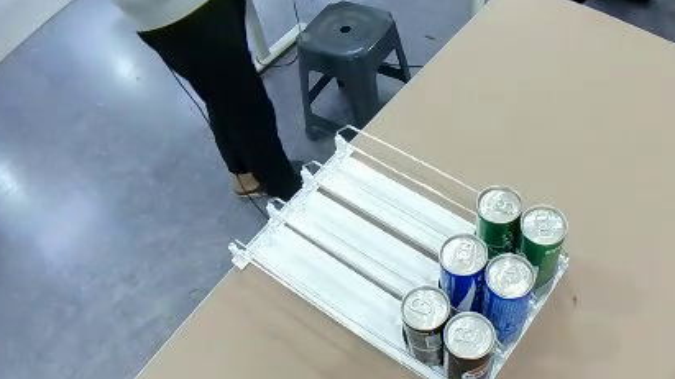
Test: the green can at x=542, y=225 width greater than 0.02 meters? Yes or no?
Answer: Yes
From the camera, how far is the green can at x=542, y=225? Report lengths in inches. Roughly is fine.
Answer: The green can at x=542, y=225 sits about 25 inches away.
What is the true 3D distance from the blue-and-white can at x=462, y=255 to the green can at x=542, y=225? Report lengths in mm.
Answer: Looks like 95 millimeters.
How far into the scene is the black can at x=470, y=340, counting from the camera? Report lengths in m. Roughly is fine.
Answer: I'd estimate 0.58 meters.
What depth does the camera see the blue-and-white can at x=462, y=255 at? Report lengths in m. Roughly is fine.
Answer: Roughly 0.62 meters from the viewpoint.
